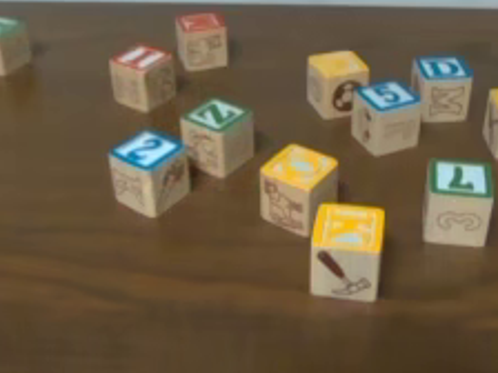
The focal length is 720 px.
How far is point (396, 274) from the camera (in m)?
0.337
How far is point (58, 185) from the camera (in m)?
0.400
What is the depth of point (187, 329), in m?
0.311
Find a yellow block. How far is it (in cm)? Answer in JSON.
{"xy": [350, 225], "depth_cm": 31.8}
